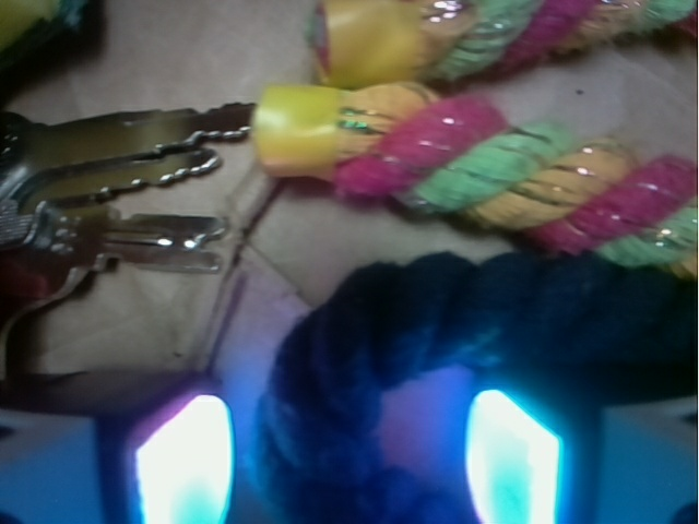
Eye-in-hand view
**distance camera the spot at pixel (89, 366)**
6.8 cm

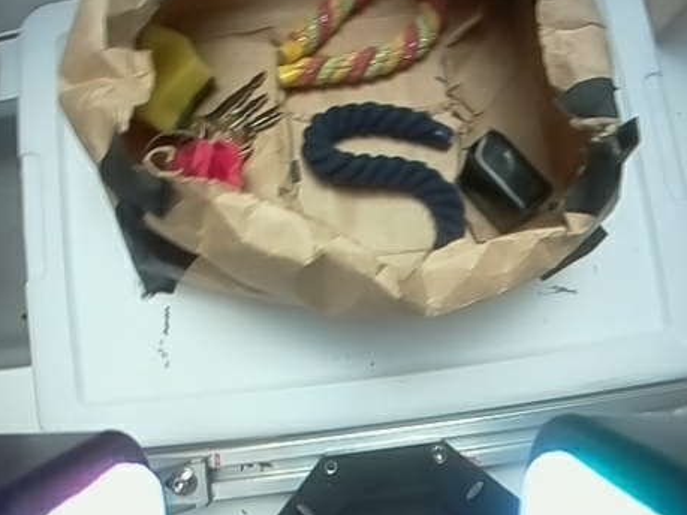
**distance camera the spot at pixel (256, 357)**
29.3 cm

